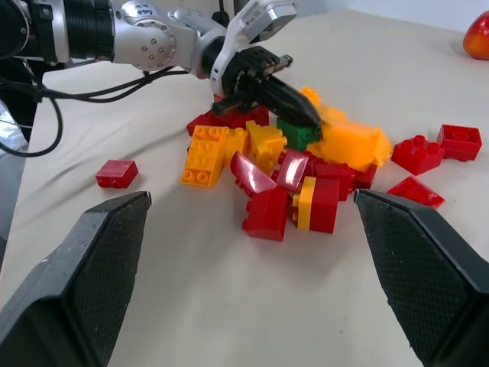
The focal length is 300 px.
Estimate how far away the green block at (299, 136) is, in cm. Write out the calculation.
Real size ≈ 3.5 cm
Edges: (282, 132), (317, 141)
Apparent size = √((317 − 282)² + (141 − 132)²) = 36 px
Distance from the camera = focal length × real size / apparent size = 300 × 3.5 / 36 = 29.2 cm
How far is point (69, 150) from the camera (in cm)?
37.0
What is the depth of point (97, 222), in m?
0.073
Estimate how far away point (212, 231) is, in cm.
24.9
